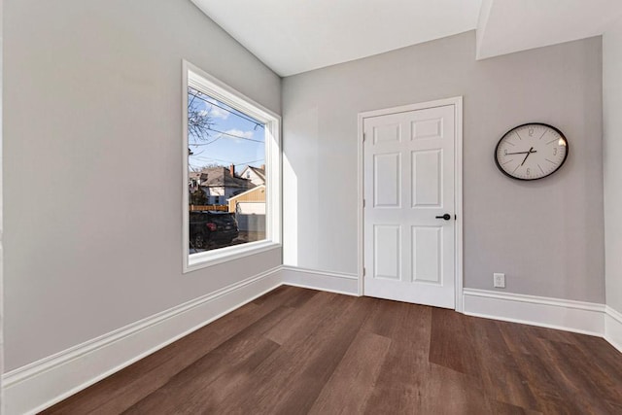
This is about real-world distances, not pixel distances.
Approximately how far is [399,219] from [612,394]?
1.85m

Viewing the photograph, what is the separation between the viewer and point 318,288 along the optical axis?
3400 millimetres

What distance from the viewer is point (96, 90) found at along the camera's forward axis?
1.74m

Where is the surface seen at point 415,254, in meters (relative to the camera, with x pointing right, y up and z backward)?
(1.09, -0.49, -2.92)

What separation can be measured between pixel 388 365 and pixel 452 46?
2.91 m

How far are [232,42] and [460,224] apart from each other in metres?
2.87

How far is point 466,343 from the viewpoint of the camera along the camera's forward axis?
84.4 inches

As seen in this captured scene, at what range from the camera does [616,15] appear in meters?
2.06

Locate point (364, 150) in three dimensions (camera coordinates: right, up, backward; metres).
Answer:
(0.60, 0.64, -3.14)

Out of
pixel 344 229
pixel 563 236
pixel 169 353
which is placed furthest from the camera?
pixel 344 229

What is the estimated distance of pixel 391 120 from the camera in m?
3.01

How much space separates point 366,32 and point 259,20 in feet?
3.34

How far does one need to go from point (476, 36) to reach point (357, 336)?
290 centimetres

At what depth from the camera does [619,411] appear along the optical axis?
1.49m

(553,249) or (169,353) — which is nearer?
(169,353)

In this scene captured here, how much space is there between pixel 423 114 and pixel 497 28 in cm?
85

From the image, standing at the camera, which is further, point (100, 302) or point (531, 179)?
point (531, 179)

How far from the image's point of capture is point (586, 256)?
7.64 feet

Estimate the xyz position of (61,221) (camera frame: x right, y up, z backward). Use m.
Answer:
(-1.42, -0.08, -1.59)

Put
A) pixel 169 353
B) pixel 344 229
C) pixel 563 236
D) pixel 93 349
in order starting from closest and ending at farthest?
pixel 93 349
pixel 169 353
pixel 563 236
pixel 344 229

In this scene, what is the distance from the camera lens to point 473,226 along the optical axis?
2.67 m

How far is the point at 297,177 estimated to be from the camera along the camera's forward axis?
353 centimetres

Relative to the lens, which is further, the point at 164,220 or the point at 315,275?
the point at 315,275
